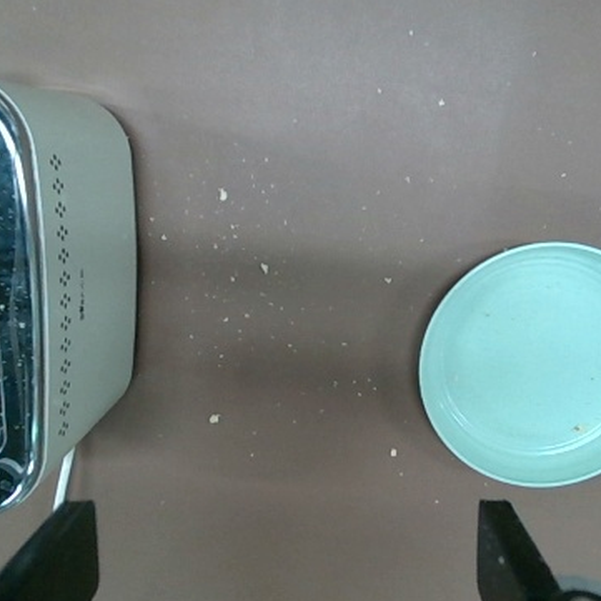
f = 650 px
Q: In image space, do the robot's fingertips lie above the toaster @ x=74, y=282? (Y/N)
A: N
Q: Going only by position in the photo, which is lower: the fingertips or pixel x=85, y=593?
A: pixel x=85, y=593
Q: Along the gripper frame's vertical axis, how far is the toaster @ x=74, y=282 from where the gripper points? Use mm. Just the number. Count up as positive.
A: 36
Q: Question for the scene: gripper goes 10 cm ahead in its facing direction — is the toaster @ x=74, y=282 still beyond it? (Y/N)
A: Y
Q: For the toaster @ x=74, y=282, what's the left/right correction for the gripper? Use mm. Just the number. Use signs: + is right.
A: -141
